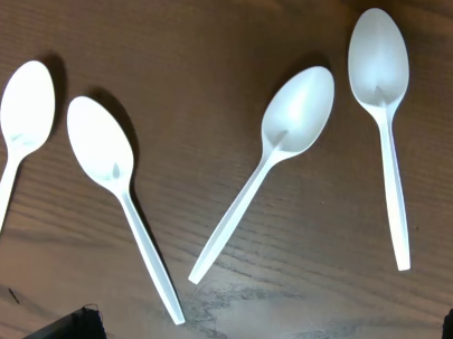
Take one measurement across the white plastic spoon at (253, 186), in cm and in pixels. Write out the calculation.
Real size ≈ 16.8 cm
Endpoints: (195, 283), (324, 69)
Apparent size = sqrt((324 - 195)^2 + (283 - 69)^2) = 250 px
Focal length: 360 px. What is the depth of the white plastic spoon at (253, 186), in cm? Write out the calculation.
Distance = focal length * real size / apparent size = 360 * 16.8 / 250 = 24.2 cm
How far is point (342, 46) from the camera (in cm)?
23.4
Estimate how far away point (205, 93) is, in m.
0.242
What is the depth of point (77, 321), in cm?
8.5
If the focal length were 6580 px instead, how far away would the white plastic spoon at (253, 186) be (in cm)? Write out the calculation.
Distance = focal length * real size / apparent size = 6580 * 16.8 / 250 = 442.2 cm
